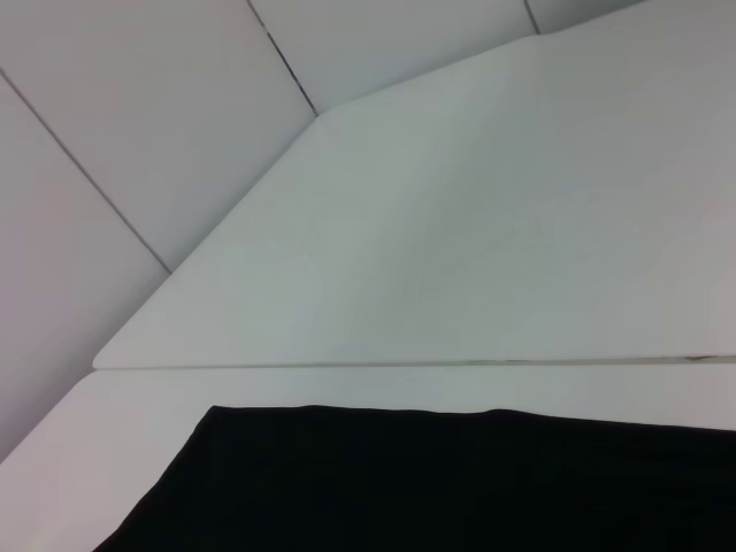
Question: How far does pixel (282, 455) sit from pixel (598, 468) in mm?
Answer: 237 millimetres

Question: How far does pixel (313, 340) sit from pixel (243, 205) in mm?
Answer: 479 millimetres

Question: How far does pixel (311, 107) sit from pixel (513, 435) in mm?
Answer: 897 millimetres

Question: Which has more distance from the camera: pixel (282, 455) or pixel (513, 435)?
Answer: pixel (282, 455)

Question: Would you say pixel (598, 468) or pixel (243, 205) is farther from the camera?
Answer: pixel (243, 205)

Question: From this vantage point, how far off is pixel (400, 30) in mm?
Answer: 1013 millimetres

